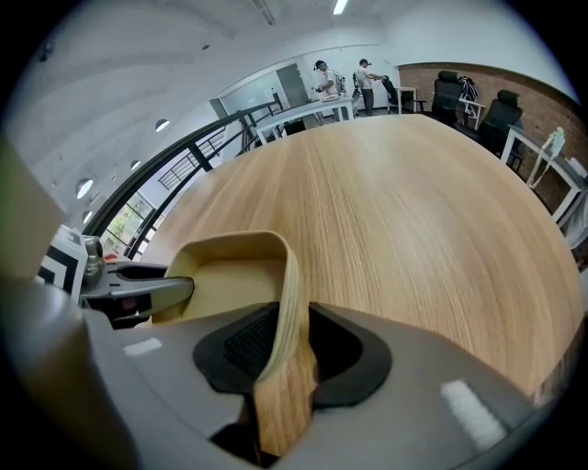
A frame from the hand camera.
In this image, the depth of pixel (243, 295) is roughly 0.130 m.
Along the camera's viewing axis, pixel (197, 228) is 0.292 m out.
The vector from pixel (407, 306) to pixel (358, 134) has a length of 0.418 m.
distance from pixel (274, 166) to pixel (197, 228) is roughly 0.246 m
